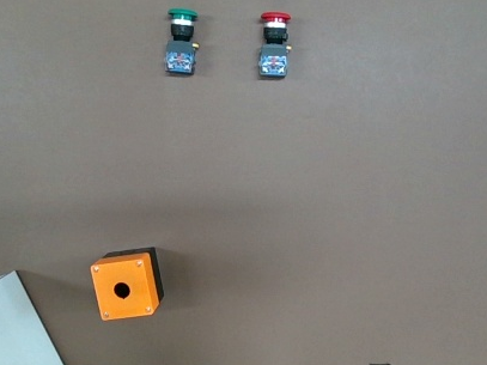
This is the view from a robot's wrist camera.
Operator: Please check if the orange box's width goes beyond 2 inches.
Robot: Yes.
